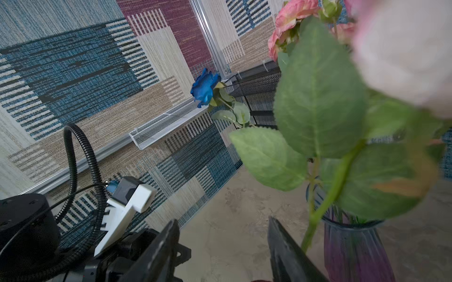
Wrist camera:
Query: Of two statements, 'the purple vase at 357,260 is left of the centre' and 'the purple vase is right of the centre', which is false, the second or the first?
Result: The first.
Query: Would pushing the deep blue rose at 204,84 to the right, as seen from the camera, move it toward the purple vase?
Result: Yes.
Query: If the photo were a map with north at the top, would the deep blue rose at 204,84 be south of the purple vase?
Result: No.
